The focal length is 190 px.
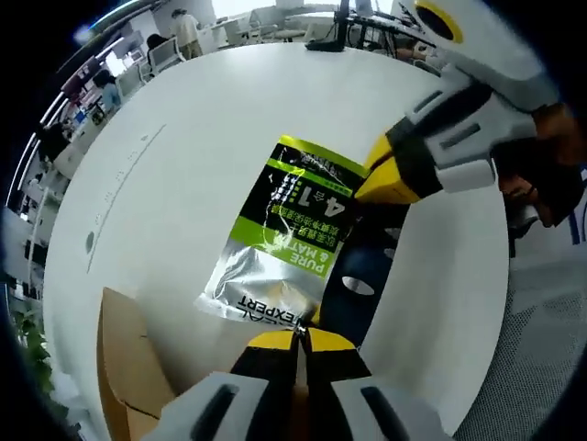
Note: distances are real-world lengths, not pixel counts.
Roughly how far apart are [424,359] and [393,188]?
0.143 metres

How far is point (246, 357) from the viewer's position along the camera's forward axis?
0.069 metres

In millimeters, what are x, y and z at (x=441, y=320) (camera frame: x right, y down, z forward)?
(123, 71, 127)

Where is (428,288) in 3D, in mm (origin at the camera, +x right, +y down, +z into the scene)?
(109, 41, 137)

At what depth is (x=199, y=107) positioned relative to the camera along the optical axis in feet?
0.770

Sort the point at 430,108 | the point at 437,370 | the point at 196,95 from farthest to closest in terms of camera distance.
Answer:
1. the point at 196,95
2. the point at 437,370
3. the point at 430,108

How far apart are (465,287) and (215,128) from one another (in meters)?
0.346

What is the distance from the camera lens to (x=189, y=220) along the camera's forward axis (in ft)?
0.552

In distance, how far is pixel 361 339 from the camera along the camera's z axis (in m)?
0.125

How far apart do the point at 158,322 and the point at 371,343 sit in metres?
0.195

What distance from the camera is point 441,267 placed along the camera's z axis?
141 mm

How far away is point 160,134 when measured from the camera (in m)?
0.225

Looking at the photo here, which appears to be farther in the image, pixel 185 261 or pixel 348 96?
pixel 348 96

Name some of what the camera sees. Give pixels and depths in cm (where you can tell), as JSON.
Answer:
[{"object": "round white desk", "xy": [183, 147], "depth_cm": 20.4}, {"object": "brown cardboard shoe box", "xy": [124, 364]}]

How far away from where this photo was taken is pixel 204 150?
0.197 metres

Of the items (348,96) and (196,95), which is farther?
(196,95)

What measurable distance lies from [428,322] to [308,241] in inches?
4.89

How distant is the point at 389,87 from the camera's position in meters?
0.231
